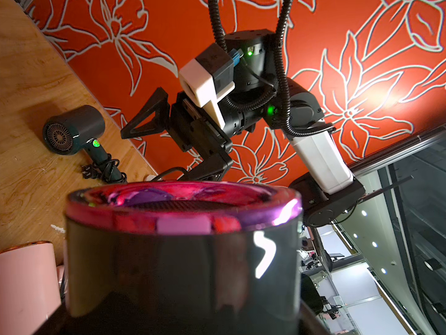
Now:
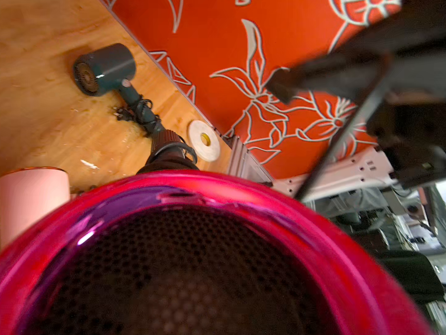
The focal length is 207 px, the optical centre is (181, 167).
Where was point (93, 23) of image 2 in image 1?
[56, 79]
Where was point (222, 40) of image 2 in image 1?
hidden
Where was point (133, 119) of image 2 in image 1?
[99, 177]
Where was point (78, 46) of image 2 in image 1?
[42, 102]
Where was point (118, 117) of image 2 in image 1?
[85, 176]
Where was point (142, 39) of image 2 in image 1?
[99, 96]
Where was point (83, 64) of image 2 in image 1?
[58, 125]
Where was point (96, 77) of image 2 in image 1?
[71, 137]
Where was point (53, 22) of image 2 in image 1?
[17, 75]
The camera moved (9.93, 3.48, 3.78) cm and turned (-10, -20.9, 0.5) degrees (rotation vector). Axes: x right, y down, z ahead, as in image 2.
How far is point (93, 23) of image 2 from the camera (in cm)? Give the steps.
Match in image 1: (56, 79)
Lens distortion: small, but non-square pixels can throw off triangulation
Depth by eye ≈ 50.8 cm
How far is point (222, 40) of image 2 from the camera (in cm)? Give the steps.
Match in image 1: hidden, so can't triangulate
Depth by eye ≈ 59.1 cm
